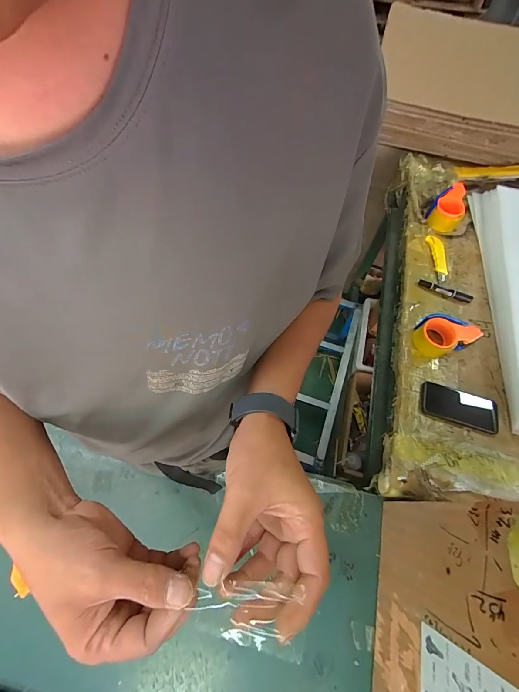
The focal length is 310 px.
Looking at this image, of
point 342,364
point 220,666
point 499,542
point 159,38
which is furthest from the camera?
point 342,364

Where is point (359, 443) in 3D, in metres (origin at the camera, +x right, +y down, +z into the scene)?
(0.434, 0.422, 1.347)

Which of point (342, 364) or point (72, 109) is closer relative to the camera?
point (72, 109)

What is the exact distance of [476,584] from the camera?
1.245 feet

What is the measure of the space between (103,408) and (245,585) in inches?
7.56

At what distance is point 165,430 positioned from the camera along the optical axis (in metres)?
0.34

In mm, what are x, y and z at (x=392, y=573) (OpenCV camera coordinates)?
(246, 420, 571)

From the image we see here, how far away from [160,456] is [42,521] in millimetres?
162

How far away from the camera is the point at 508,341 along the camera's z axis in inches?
28.61

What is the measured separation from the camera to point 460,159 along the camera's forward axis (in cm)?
102.3

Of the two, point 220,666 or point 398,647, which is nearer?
point 398,647

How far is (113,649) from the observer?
21.6 centimetres

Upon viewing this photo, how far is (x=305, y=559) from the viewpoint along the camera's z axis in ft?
0.77

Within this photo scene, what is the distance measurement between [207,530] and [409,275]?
0.81 metres

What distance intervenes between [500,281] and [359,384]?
2.357 ft

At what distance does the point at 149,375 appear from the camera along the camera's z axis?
258 millimetres

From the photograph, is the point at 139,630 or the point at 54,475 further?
the point at 54,475

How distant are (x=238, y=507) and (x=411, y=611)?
472mm

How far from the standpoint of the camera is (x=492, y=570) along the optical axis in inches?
14.20

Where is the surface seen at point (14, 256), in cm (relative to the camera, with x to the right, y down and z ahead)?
(-13.1, -4.8, 16.5)

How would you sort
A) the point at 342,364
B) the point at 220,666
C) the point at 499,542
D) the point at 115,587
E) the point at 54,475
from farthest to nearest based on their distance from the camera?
the point at 342,364, the point at 220,666, the point at 499,542, the point at 54,475, the point at 115,587

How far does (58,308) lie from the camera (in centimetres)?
19.5

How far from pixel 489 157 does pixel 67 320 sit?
51.59 inches
